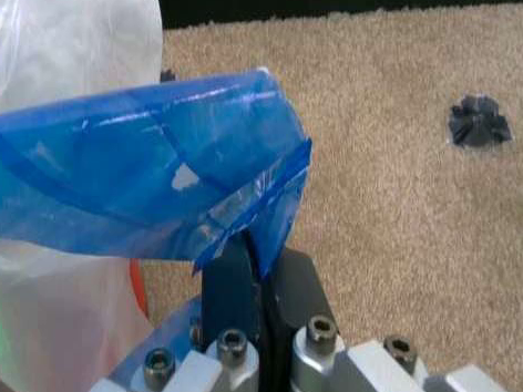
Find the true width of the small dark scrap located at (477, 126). 0.053 metres
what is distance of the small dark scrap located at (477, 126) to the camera 0.374 metres
